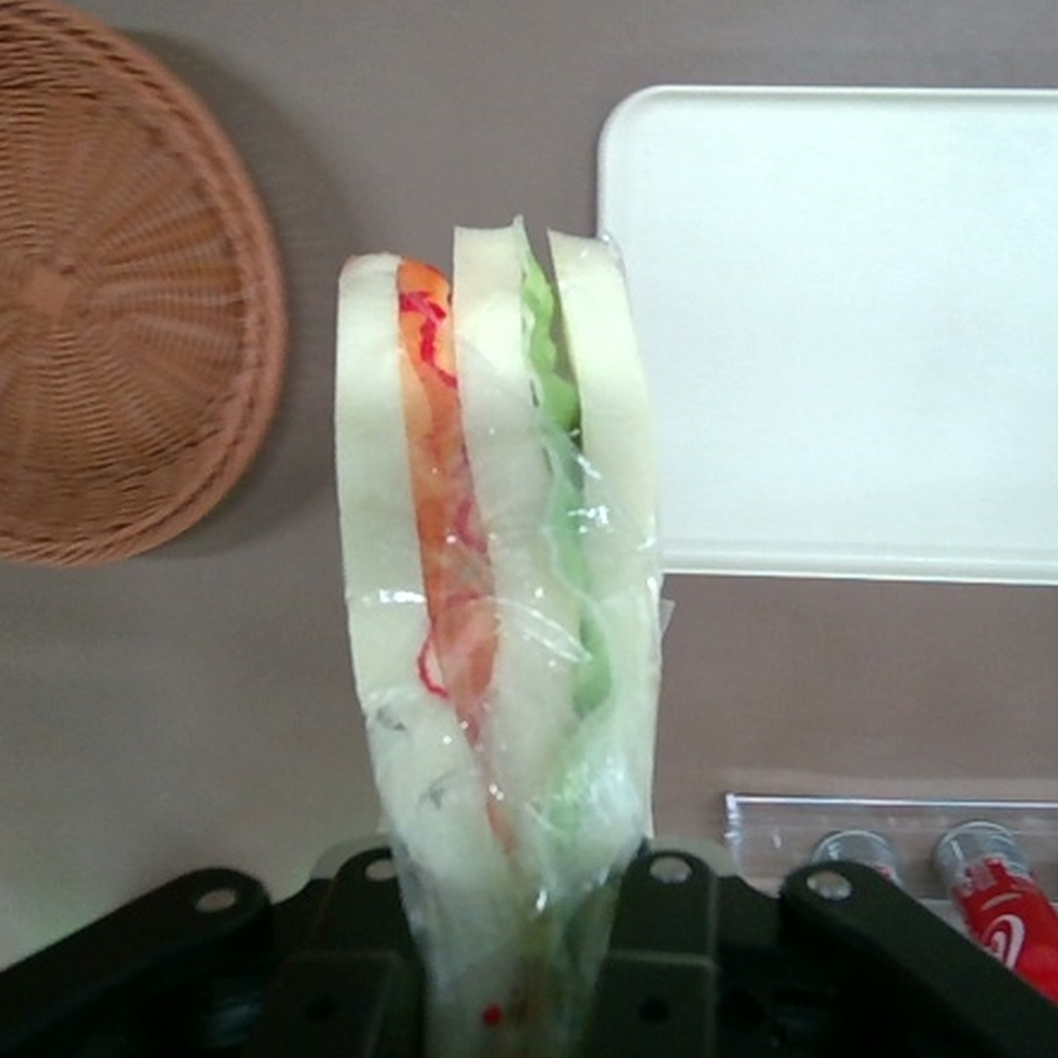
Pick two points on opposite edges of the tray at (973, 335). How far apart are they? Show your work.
Physical size ≈ 26.7 cm
Edge pixels: (970, 579), (976, 92)
Size in the image = √((976 − 970)² + (579 − 92)²) = 487 px
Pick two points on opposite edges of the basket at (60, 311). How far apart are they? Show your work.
Physical size ≈ 28.6 cm
Edge pixels: (60, 5), (60, 564)
Size in the image = 564 − 5 = 559 px
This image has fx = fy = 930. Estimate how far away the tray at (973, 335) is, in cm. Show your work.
Depth = focal length × physical size ÷ size in the image = 930 × 26.7 ÷ 487 = 51.0 cm
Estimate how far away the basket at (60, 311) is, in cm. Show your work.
Depth = focal length × physical size ÷ size in the image = 930 × 28.6 ÷ 559 = 47.6 cm
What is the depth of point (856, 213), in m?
0.491
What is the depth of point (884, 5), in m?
0.465
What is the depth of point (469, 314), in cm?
13.0
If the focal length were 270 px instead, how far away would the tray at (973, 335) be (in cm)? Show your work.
Depth = focal length × physical size ÷ size in the image = 270 × 26.7 ÷ 487 = 14.8 cm
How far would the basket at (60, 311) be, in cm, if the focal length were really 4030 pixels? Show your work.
Depth = focal length × physical size ÷ size in the image = 4030 × 28.6 ÷ 559 = 206.2 cm
